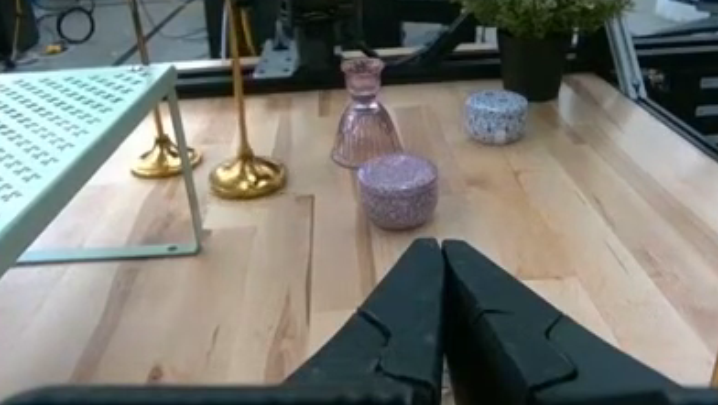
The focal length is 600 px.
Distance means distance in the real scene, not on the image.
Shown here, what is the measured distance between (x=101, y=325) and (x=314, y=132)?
297mm

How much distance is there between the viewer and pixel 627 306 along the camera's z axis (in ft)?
1.18

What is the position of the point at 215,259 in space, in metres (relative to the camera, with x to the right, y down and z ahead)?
(-0.099, 0.039, 0.419)

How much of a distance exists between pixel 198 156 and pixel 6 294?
21.2 cm

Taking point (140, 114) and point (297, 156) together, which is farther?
point (297, 156)

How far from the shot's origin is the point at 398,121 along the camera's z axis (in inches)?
24.34

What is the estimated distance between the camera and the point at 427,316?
7.5 cm

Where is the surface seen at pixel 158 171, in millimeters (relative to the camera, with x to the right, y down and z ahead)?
(-178, -28, 536)

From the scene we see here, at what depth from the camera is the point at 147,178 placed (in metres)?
0.53

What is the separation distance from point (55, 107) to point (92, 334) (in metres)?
0.14

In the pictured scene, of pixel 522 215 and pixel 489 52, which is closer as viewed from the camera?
pixel 522 215

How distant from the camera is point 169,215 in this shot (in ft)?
1.54

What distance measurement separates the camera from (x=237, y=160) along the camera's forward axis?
1.688ft

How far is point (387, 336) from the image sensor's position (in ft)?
0.23

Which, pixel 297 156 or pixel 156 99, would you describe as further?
pixel 297 156

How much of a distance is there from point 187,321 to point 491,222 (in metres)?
0.23

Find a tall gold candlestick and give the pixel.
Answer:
[231,30]

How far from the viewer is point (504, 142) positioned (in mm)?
565
